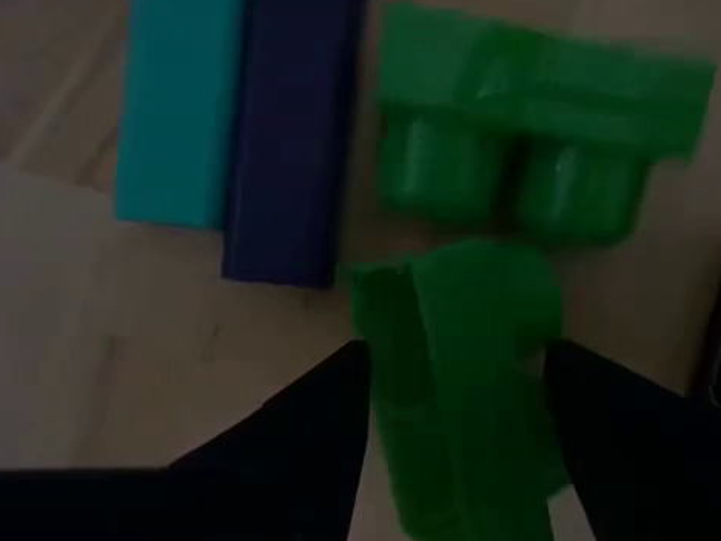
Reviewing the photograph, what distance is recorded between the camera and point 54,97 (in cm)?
13.2

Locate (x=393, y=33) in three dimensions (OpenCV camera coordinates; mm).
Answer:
(6, -44, 92)

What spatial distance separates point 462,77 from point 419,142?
14mm

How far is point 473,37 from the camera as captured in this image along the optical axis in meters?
0.091

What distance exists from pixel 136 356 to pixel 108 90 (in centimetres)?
6.7

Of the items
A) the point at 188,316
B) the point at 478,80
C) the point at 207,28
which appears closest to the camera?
the point at 478,80

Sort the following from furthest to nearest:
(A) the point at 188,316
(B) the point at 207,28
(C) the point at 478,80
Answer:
(A) the point at 188,316
(B) the point at 207,28
(C) the point at 478,80

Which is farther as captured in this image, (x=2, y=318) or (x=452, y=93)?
(x=2, y=318)

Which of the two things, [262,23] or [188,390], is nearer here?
[262,23]

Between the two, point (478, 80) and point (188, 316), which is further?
point (188, 316)

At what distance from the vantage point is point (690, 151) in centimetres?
9.4

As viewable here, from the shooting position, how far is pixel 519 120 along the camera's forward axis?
93mm

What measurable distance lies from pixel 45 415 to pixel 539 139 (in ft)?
0.459

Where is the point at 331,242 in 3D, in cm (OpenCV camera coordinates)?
(-0.6, -0.6, 11.8)

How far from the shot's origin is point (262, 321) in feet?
0.433

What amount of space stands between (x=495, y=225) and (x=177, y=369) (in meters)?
0.089

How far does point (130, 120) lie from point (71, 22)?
0.038m

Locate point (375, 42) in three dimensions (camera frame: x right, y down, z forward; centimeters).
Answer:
(0.4, -5.6, 12.4)

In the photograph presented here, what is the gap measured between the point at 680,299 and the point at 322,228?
3.70 inches

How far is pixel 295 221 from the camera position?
114mm

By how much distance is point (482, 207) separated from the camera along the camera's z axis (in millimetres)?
103

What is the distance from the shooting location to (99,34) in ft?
0.427

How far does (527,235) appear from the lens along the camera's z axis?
122 millimetres
